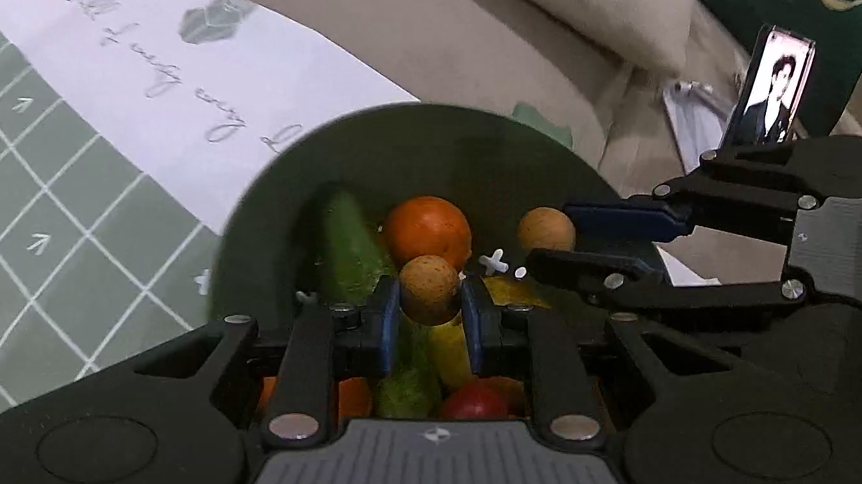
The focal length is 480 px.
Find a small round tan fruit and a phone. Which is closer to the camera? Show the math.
Small round tan fruit: pixel (429, 288), depth ≈ 19.5 cm
Phone: pixel (777, 86), depth ≈ 29.5 cm
Depths: 19.5 < 29.5
Closer: small round tan fruit
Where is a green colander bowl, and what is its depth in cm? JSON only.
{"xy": [434, 144], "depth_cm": 22.5}
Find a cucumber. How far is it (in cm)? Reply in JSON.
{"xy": [347, 246], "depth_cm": 19.2}
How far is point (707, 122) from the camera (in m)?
0.39
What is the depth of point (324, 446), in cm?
5.7
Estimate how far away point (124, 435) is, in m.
0.05
